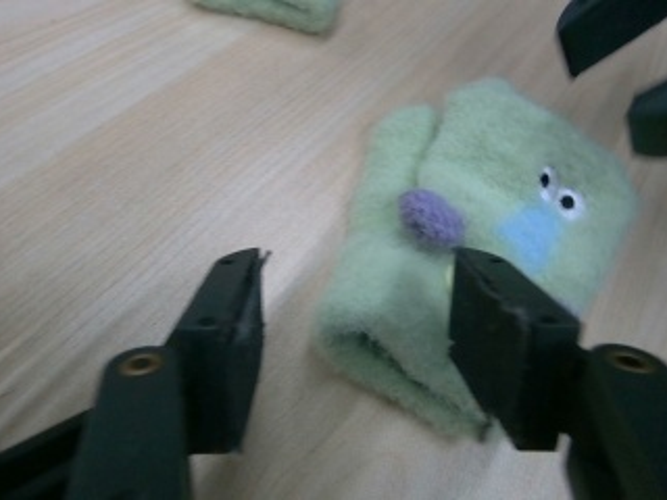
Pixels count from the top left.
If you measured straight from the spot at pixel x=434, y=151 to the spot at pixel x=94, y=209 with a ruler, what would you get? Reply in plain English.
Close to 9.7 centimeters.
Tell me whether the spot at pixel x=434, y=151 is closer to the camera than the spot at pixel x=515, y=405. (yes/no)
no
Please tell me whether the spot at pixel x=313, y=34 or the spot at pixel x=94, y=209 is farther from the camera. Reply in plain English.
The spot at pixel x=313, y=34 is the farther one.
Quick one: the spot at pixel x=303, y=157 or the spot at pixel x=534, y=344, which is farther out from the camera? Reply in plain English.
Looks like the spot at pixel x=303, y=157.
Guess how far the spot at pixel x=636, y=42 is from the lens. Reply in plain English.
That's 23.0 centimeters.
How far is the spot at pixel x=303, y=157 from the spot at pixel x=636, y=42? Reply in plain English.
19.6 centimeters
